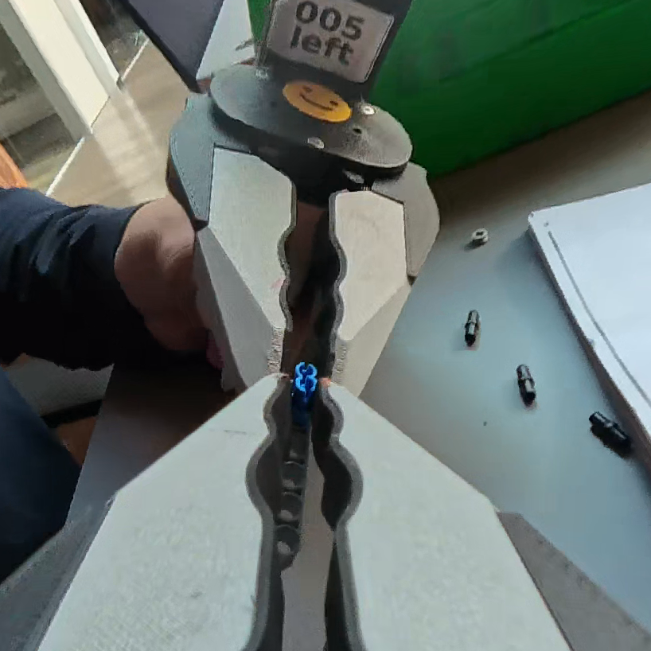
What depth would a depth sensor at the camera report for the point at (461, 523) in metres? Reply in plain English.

0.089 metres from the camera.

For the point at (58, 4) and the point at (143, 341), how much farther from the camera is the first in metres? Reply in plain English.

Close to 4.501 metres.

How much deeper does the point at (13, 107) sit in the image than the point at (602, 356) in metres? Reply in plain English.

Around 4.279 metres, I think.

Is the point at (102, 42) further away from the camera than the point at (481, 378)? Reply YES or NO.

YES

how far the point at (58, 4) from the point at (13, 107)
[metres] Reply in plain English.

I'd say 0.842 metres.

